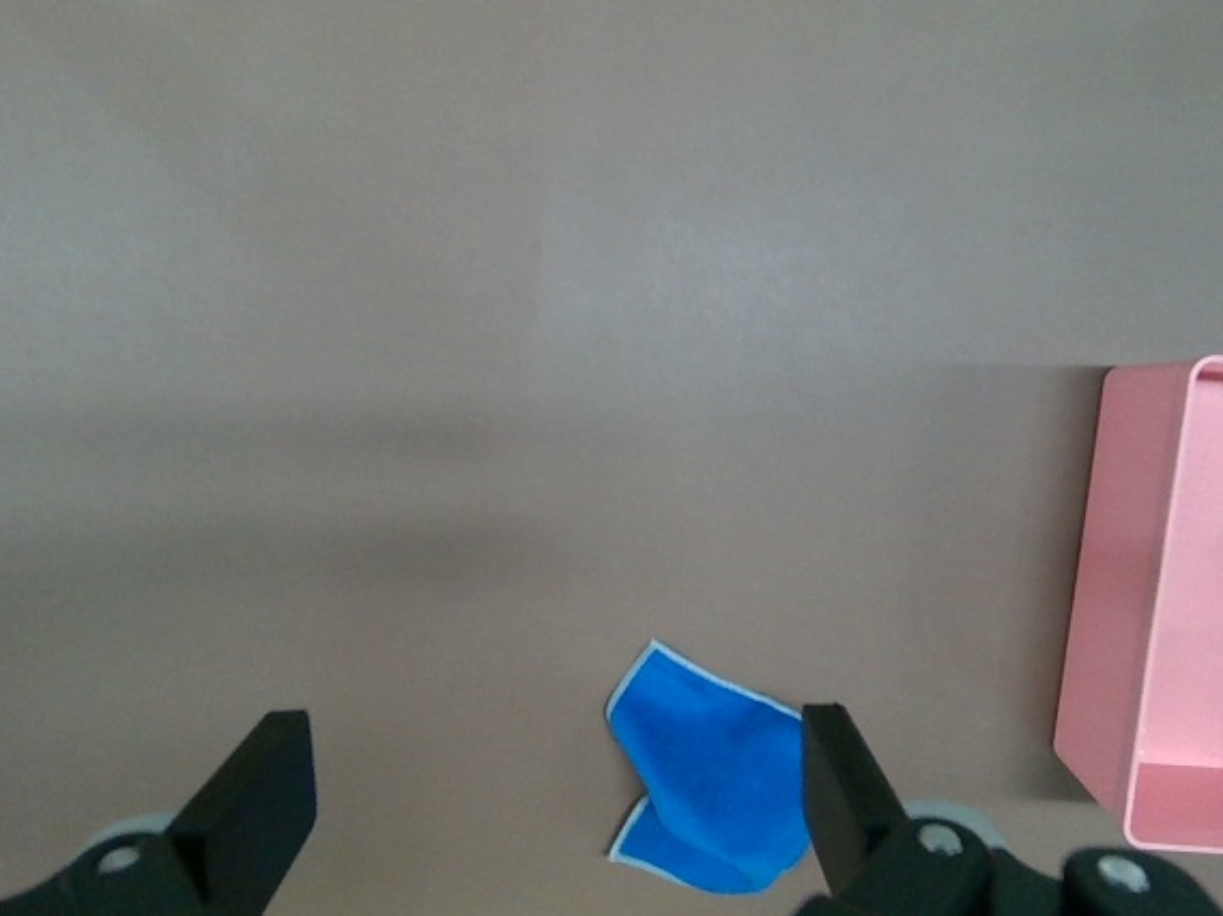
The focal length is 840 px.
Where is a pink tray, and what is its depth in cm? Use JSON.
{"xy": [1176, 730], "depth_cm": 63.9}
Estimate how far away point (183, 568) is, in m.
0.608
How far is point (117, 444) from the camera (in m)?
0.599
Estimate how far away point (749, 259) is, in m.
0.599
